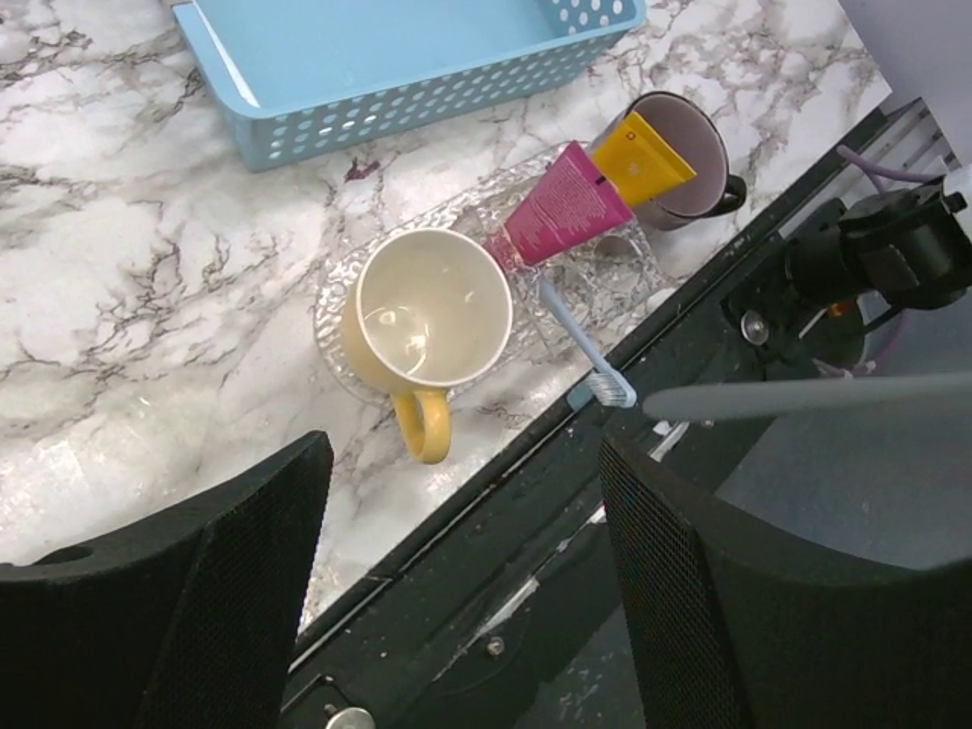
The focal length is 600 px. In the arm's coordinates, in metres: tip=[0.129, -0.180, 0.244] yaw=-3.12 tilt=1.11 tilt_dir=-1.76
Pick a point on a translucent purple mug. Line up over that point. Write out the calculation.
Translucent purple mug: at (684, 138)
Where the gripper would land: (331, 470)
Gap right in the picture ~ 0.224 m
Gap up in the picture ~ 0.232 m
Picture right, in the arm's axes = (cos(yaw), sin(yaw)) = (cos(-3.12), sin(-3.12)) = (-1.000, -0.022)
Picture up, in the arm's axes = (-sin(yaw), cos(yaw)) = (0.022, -1.000)
Move = gap right * picture right + gap up * picture up = 0.224 * (-1.000, -0.022) + 0.232 * (0.022, -1.000) = (-0.219, -0.237) m
Target = tip + move = (0.129, -0.180) + (-0.219, -0.237) = (-0.090, -0.417) m
Distance to move = sqrt((-0.219)**2 + (-0.237)**2) = 0.323 m
Already lined up (within 0.02 m)? 0.323 >= 0.02, so no
